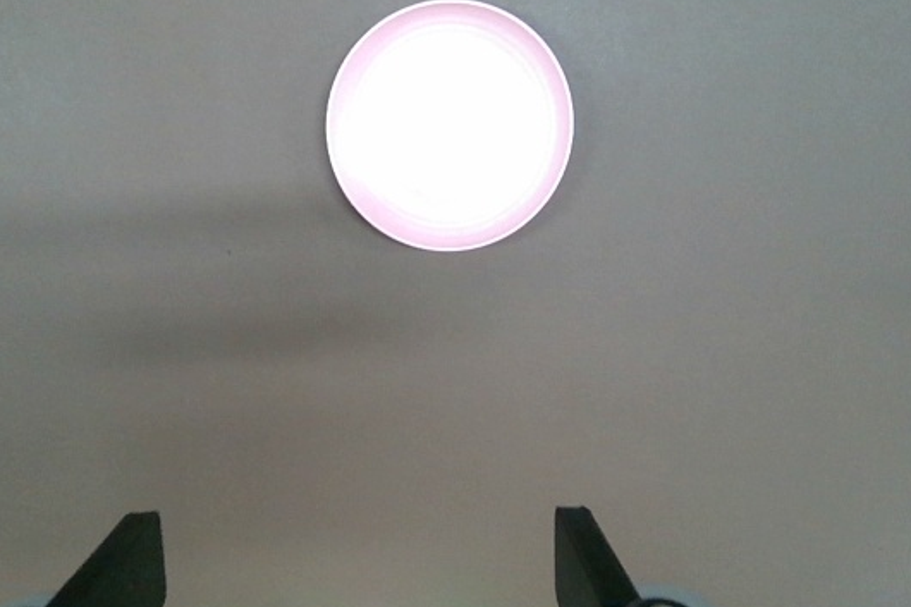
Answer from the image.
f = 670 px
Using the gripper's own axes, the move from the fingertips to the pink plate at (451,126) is five centimetres right, fourteen centimetres up and forty centimetres forward.
